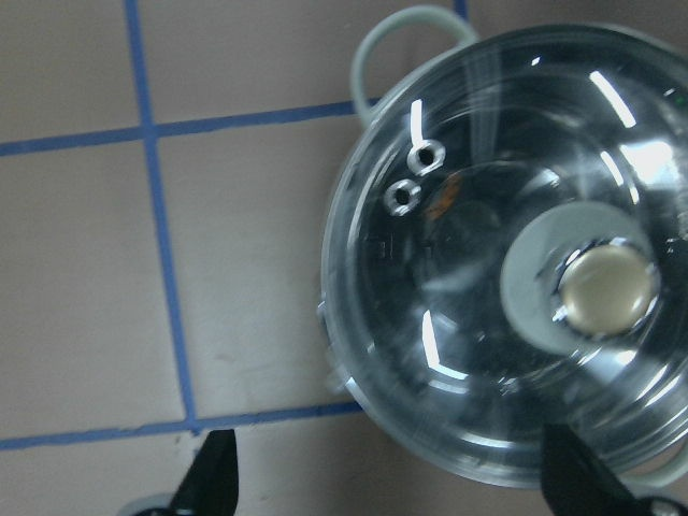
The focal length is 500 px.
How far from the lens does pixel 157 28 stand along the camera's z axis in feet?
1.136

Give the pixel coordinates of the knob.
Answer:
(606, 297)

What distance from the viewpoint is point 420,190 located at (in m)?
0.301

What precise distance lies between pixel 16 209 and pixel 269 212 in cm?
18.4

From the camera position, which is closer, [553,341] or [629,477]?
[553,341]

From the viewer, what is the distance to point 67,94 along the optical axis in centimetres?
35.2

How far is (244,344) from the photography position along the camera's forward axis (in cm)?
37.8

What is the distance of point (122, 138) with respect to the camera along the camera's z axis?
356 mm

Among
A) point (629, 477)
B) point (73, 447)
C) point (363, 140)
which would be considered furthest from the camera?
point (73, 447)

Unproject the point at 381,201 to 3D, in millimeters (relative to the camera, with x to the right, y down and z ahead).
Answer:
(19, -33, 292)

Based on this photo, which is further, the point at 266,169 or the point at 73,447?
the point at 73,447

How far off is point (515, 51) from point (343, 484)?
331 mm

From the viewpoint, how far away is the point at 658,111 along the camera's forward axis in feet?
0.880

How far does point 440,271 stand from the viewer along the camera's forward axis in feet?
1.041

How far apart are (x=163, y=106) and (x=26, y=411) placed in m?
0.257

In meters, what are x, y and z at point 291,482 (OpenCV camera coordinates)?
(-0.045, 0.178, 0.393)

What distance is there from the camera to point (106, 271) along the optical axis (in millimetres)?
370
